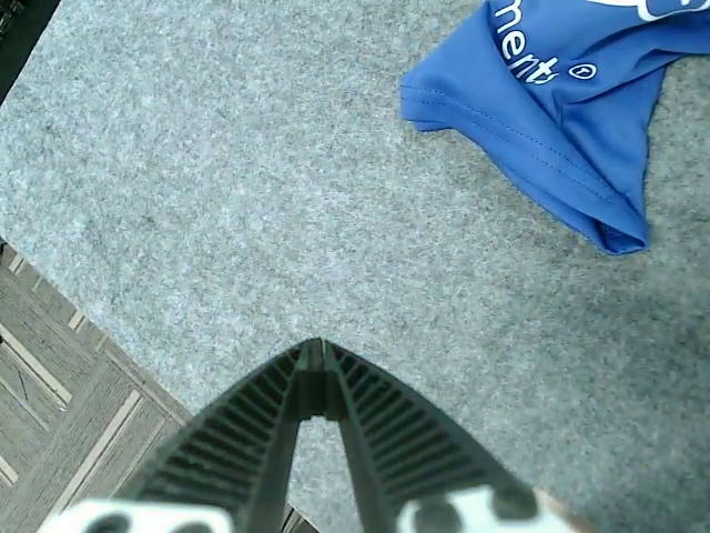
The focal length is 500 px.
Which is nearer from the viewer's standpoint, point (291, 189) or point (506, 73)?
point (506, 73)

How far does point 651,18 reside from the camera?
214 millimetres

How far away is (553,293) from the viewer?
25.3 cm

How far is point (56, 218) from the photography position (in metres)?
0.340

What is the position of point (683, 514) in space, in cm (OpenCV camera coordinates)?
(15.2, 11.4, 22.9)

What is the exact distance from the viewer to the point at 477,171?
0.268 m

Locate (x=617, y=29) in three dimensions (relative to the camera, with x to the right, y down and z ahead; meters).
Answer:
(0.117, -0.105, 0.223)

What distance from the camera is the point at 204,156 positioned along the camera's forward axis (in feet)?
1.030

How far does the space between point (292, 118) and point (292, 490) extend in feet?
0.705

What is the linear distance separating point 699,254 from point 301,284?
0.660 feet

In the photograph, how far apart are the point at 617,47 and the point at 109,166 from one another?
0.303 meters

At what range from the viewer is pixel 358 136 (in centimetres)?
28.8

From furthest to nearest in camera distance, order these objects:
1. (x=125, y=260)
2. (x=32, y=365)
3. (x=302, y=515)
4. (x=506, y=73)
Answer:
(x=32, y=365) > (x=125, y=260) > (x=302, y=515) > (x=506, y=73)

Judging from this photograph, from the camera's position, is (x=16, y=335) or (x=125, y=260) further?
(x=16, y=335)

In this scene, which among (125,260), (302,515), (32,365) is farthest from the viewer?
(32,365)

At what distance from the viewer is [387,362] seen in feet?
0.892

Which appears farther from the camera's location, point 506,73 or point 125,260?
point 125,260

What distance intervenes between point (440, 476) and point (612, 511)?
0.666ft

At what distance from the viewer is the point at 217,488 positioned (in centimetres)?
8.3

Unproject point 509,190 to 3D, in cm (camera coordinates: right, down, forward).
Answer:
(8.2, -4.0, 26.3)

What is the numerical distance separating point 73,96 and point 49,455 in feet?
3.426

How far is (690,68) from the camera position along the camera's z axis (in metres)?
0.245

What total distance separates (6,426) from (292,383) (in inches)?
52.73
